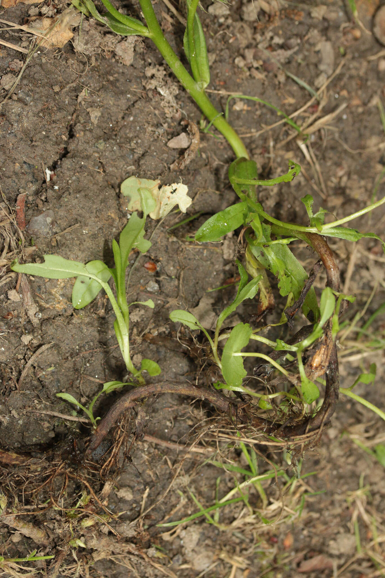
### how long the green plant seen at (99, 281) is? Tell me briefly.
The longest visible dimension of the green plant seen at (99, 281) is 9.3 cm.

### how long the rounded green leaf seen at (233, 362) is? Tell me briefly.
The longest visible dimension of the rounded green leaf seen at (233, 362) is 2.3 cm.

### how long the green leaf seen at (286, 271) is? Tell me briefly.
The longest visible dimension of the green leaf seen at (286, 271) is 4.3 cm.

